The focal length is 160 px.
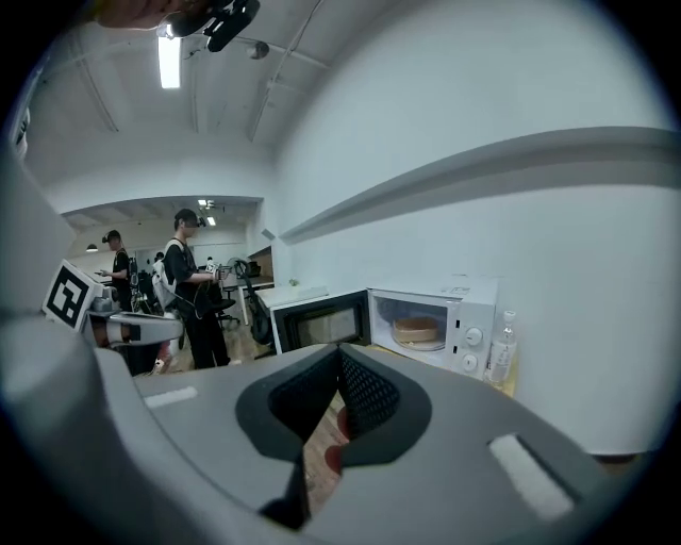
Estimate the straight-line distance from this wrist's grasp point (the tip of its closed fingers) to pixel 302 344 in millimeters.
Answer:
466

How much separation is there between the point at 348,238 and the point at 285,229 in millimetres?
1097

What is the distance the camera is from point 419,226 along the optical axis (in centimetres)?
79.1

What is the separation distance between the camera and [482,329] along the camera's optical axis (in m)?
0.290

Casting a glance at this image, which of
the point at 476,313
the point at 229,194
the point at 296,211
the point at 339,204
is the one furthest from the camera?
the point at 229,194

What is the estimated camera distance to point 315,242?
1.711m

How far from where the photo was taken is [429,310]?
68.7 cm

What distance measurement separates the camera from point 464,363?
316mm

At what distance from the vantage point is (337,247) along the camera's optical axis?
4.588 feet

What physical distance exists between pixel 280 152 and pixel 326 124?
1.307 meters

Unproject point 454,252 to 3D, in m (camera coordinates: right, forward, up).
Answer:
(0.540, 0.665, 0.072)

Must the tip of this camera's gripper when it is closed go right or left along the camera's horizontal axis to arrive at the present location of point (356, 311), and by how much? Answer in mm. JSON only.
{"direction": "right", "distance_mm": 70}

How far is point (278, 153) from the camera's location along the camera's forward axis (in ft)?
6.821

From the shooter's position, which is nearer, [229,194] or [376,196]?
[376,196]

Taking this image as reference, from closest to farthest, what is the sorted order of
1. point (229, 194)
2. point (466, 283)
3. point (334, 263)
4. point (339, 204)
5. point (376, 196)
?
1. point (466, 283)
2. point (376, 196)
3. point (339, 204)
4. point (334, 263)
5. point (229, 194)

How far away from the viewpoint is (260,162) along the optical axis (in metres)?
2.140

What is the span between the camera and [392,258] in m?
0.970

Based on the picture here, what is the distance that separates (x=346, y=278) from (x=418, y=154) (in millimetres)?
1023

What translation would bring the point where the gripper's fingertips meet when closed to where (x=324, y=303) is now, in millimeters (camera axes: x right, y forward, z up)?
(-49, 427, -68)

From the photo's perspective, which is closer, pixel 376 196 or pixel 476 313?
pixel 476 313

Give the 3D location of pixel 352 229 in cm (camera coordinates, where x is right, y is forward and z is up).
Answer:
(9.4, 121.7, 29.8)

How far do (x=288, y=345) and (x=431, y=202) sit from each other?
2.904 ft

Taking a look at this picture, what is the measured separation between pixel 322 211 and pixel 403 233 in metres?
0.681

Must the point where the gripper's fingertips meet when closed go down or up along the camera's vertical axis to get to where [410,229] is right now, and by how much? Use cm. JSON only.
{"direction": "up", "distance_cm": 26.8}

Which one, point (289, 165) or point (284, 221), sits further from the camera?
point (284, 221)

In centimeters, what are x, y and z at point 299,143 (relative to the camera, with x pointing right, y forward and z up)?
(-44.8, 147.2, 136.7)

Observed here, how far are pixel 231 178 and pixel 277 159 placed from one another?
74.9 centimetres
